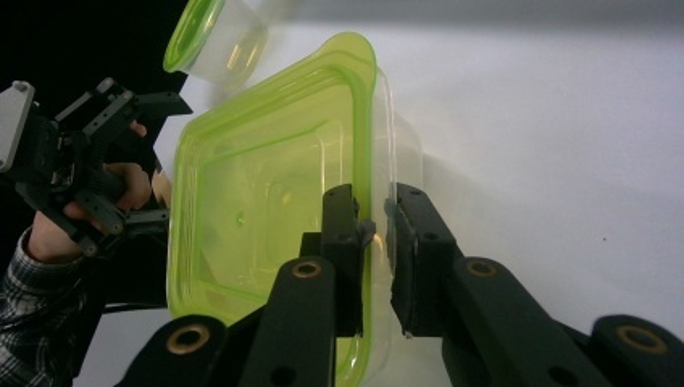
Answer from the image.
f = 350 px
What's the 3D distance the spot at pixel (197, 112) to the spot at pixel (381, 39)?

27.8 cm

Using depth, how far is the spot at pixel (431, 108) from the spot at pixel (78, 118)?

27.6 cm

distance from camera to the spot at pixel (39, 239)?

30.9 cm

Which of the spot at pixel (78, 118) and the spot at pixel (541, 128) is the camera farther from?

the spot at pixel (78, 118)

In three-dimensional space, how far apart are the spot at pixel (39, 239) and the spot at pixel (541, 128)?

39.1 cm

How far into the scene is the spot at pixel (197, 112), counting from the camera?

41.2 cm

